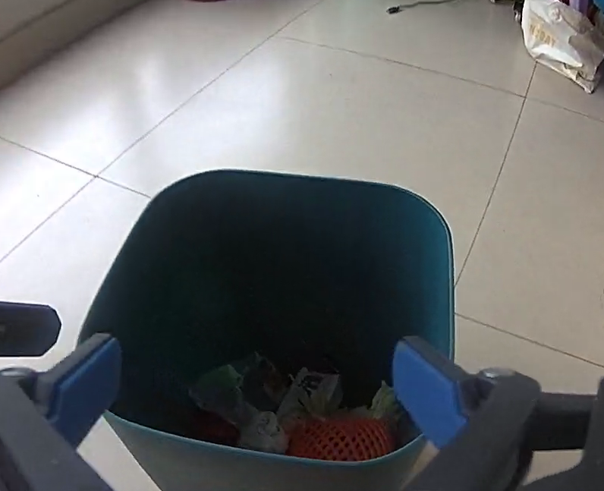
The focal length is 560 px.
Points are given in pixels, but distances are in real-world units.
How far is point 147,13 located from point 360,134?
76.4cm

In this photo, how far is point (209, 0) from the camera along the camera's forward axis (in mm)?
1376

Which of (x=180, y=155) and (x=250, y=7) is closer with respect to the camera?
(x=180, y=155)

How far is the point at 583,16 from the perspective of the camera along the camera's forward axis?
973mm

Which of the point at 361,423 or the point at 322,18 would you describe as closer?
the point at 361,423

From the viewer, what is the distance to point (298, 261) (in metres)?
0.474

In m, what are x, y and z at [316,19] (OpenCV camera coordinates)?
(0.039, -0.530, 1.268)

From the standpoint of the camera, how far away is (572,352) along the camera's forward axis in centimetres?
61.5

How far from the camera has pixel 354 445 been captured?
17.90 inches

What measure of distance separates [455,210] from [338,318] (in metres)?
0.358

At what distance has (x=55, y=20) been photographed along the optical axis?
1.176 m

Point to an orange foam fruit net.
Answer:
[337, 435]

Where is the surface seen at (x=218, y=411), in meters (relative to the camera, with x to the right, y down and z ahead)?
(-0.073, 0.149, 0.492)

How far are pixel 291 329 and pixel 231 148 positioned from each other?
1.489 feet

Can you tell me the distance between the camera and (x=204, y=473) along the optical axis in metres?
0.289

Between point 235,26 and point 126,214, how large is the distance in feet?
2.166

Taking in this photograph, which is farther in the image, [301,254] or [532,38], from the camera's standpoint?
[532,38]

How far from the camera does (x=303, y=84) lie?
104.3 cm
